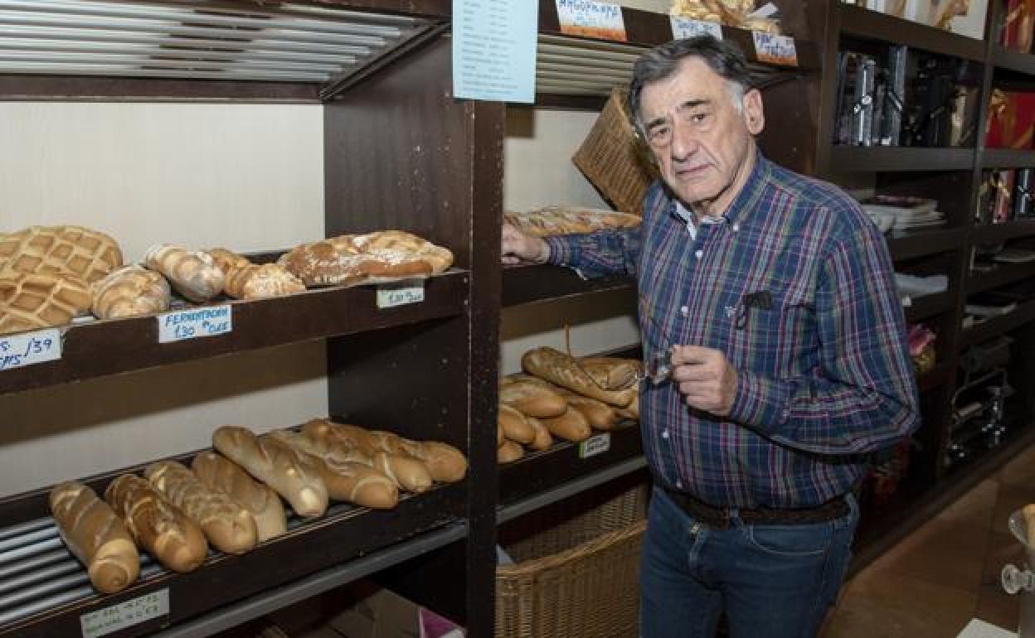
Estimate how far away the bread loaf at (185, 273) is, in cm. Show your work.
Endpoints: (157, 245), (217, 297)
Real span: about 12.1 cm
Span in pixels = sqrt((217 - 157)^2 + (297 - 245)^2) = 79 px
Focal length: about 920 px
Depth = focal length * real span / span in pixels = 920 * 12.1 / 79 = 140.9 cm
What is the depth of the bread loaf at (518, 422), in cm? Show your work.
Endpoints: (498, 417), (535, 436)
Real span: about 9.0 cm
Span in pixels = sqrt((535 - 498)^2 + (436 - 417)^2) = 42 px
Depth = focal length * real span / span in pixels = 920 * 9.0 / 42 = 197.1 cm
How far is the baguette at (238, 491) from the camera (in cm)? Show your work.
Endpoints: (204, 451), (282, 535)
Real span: about 19.9 cm
Span in pixels = sqrt((282 - 204)^2 + (535 - 451)^2) = 115 px
Depth = focal length * real span / span in pixels = 920 * 19.9 / 115 = 159.2 cm
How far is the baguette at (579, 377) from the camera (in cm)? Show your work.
Endpoints: (521, 367), (637, 385)
Real span: about 29.8 cm
Span in pixels = sqrt((637 - 521)^2 + (385 - 367)^2) = 117 px
Depth = focal length * real span / span in pixels = 920 * 29.8 / 117 = 234.3 cm
